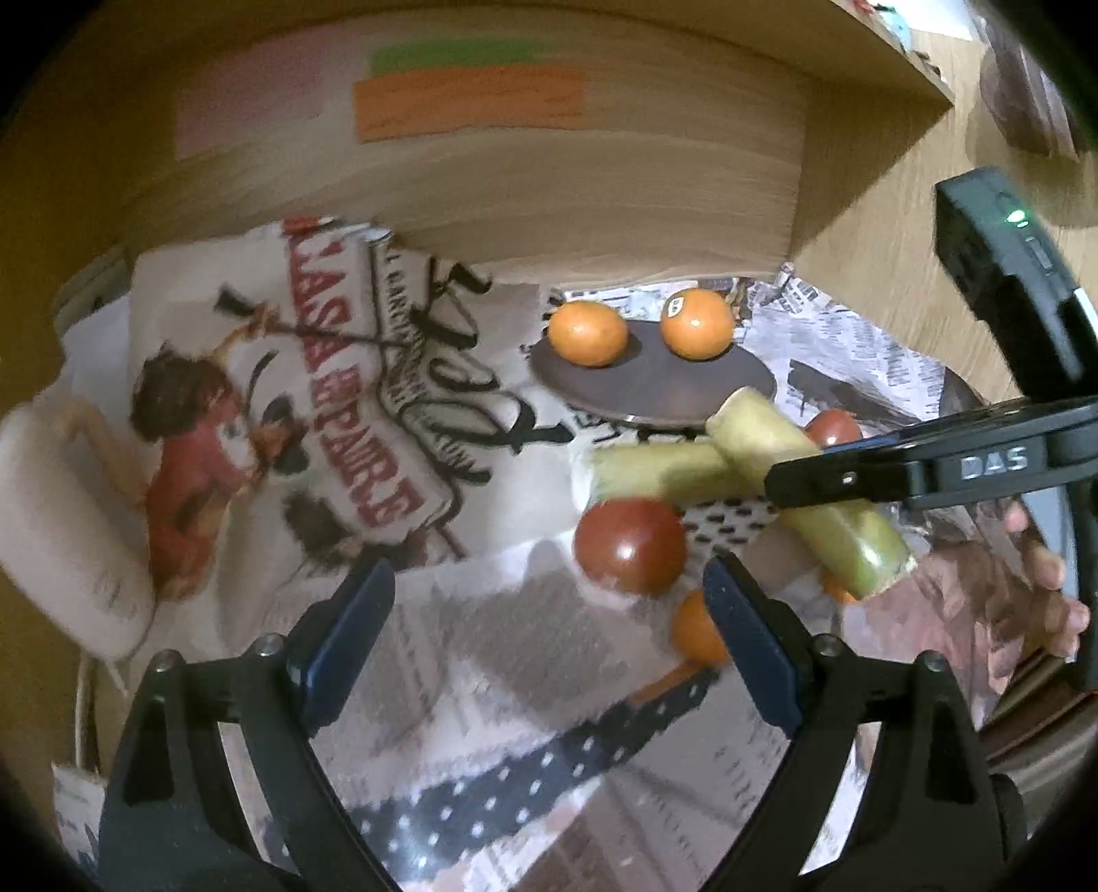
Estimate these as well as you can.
**Question:** From this photo, how wide is the tomato?
**Answer:** 49 mm

**Question:** How far is the small orange from me, looking through this camera?
**Answer:** 147 mm

**Question:** In this picture, how far from the camera is the tomato?
**Answer:** 164 mm

